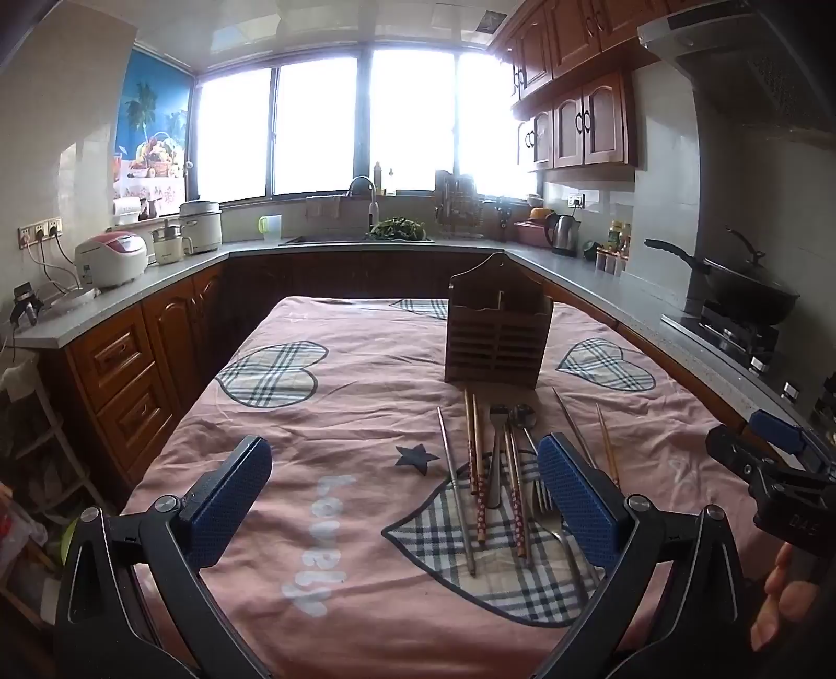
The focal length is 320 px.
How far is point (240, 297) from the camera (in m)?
1.558
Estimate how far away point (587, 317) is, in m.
0.735
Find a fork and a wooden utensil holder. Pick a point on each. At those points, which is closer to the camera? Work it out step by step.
Fork: at (547, 515), depth ≈ 24.7 cm
Wooden utensil holder: at (497, 312), depth ≈ 41.8 cm
Compare the depths: 24.7 < 41.8
Closer to the camera: fork
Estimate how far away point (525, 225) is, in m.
1.774
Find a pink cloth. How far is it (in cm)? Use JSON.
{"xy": [323, 595], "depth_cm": 17.4}
